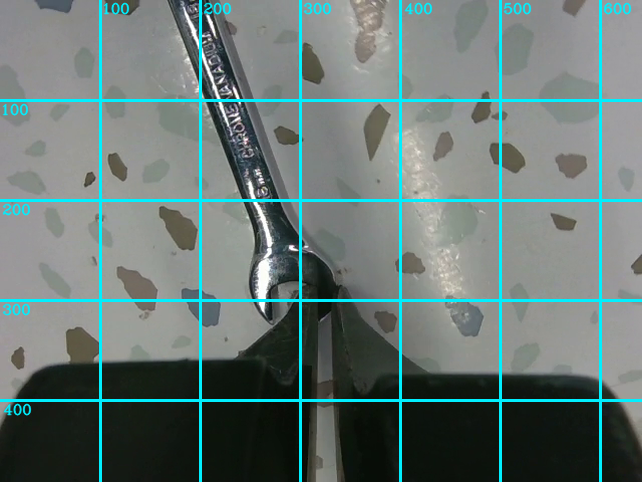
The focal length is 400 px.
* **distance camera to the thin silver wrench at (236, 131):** 13.8 cm
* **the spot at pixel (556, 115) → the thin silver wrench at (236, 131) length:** 11.1 cm
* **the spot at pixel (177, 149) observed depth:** 14.3 cm
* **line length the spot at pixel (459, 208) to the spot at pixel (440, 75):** 4.6 cm
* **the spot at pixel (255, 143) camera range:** 13.9 cm
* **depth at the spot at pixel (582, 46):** 13.0 cm
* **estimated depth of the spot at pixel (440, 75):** 13.4 cm
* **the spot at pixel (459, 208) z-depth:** 14.4 cm
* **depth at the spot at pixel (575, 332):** 15.3 cm
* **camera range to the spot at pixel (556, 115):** 13.5 cm
